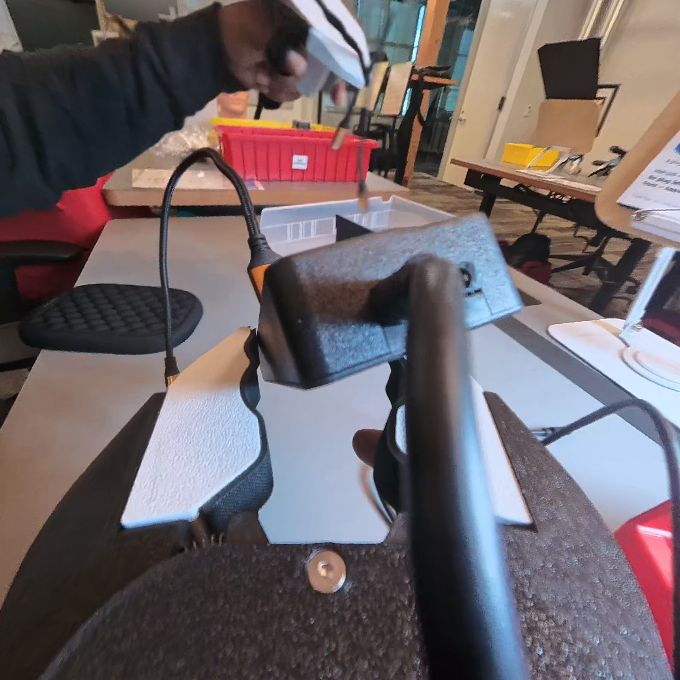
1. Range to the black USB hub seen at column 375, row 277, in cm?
6.8 centimetres
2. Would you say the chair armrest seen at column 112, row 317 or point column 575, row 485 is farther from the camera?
the chair armrest seen at column 112, row 317
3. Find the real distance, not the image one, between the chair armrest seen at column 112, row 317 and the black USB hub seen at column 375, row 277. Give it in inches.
15.6 inches
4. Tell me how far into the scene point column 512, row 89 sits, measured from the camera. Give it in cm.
431.3 centimetres
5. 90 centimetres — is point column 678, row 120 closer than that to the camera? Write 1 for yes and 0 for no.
1
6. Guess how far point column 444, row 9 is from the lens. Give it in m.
3.601 metres
